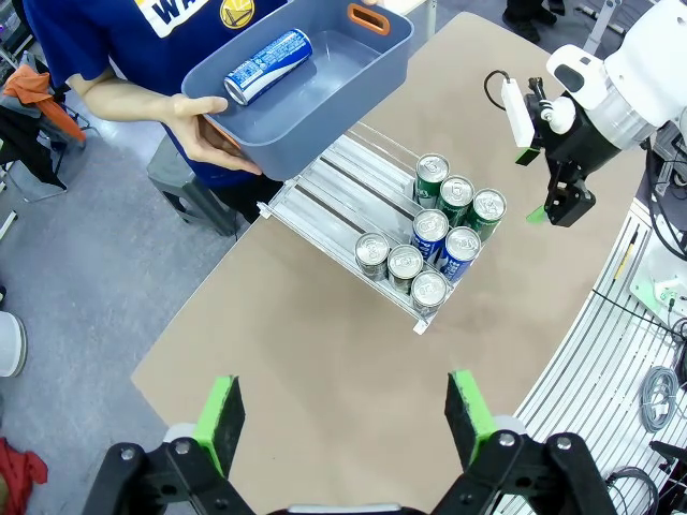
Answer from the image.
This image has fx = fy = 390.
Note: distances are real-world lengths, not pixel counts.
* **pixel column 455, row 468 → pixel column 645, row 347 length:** 21.7in
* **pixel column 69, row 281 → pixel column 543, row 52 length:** 91.8in
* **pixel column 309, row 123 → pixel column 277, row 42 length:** 6.7in
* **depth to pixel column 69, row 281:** 68.9in
